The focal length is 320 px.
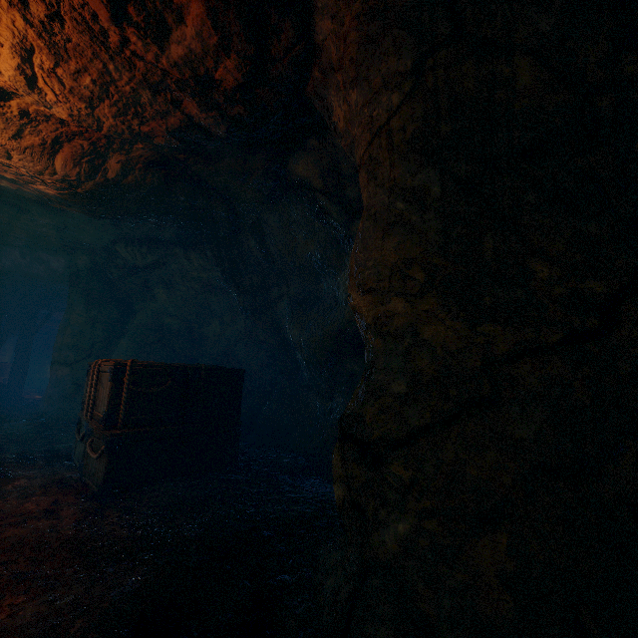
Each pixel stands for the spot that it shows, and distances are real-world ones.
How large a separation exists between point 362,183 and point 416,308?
1.31 metres

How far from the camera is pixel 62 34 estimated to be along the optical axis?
303cm

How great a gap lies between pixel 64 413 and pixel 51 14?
9.50 metres

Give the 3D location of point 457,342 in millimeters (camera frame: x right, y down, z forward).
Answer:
(862, 146, 1991)

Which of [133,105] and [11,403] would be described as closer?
[133,105]

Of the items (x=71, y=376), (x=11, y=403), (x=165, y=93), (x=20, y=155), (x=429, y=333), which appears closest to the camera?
(x=429, y=333)

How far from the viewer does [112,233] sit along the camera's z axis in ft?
28.1

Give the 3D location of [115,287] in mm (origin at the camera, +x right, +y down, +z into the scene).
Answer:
(-6540, -1007, 10234)

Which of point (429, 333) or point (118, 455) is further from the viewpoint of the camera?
point (118, 455)

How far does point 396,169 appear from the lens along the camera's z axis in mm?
2412

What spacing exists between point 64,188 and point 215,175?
2.40 meters

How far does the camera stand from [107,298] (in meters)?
10.3

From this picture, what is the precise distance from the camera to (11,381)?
13781 millimetres

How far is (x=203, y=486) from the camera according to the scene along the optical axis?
441cm

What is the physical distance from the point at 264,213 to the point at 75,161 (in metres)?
3.37

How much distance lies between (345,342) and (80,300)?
895 cm

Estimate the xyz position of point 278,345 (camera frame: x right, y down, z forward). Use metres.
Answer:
(-1.14, 0.74, 8.98)

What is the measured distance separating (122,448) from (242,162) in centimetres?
468

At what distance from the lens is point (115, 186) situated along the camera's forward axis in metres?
5.50

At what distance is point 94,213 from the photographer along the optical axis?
20.7 feet

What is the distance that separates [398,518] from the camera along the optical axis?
5.67ft

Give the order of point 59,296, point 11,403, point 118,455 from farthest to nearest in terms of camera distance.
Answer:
point 59,296 → point 11,403 → point 118,455

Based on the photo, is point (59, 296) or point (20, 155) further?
point (59, 296)
